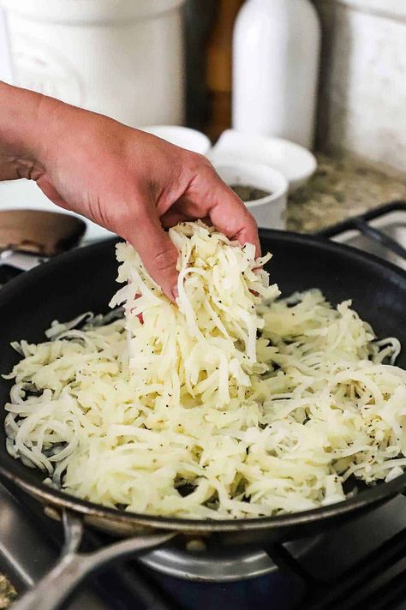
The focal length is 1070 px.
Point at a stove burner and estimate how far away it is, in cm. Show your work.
Location: (220, 561)
Opposite edges: (145, 565), (318, 542)
Size in the image = √((318 − 145)² + (565 − 542)²) = 175 px
Real size ≈ 12.8 cm
Depth = focal length × real size ÷ size in the image = 1070 × 12.8 ÷ 175 = 78.3 cm
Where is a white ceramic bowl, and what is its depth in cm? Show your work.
Location: (265, 155)
Opposite edges: (217, 142), (315, 167)
Size in the image = √((315 − 217)² + (167 − 142)²) = 101 px
Real size ≈ 11.6 cm
Depth = focal length × real size ÷ size in the image = 1070 × 11.6 ÷ 101 = 122.9 cm
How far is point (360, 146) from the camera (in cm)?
130.6
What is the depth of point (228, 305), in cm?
86.0
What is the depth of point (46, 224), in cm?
104.9
